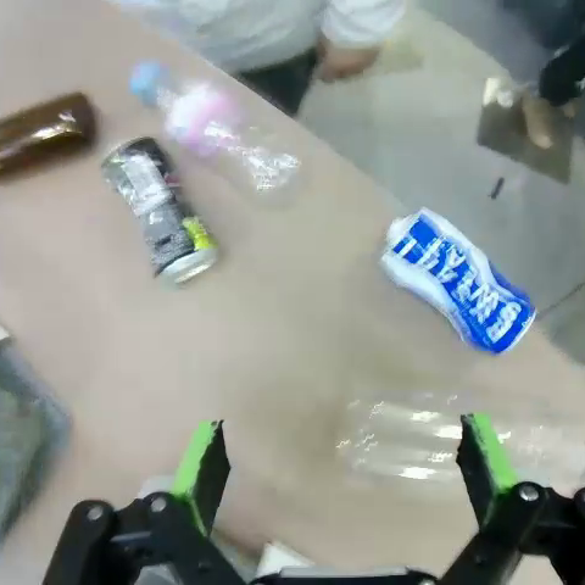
Operator: Edge to edge, how wide is the blue-and-white can? Round it. Write numbers in words.
Robot: Six centimetres
Operator: The blue-and-white can — depth? Round it. Write numbers in words.
Robot: Thirty-two centimetres
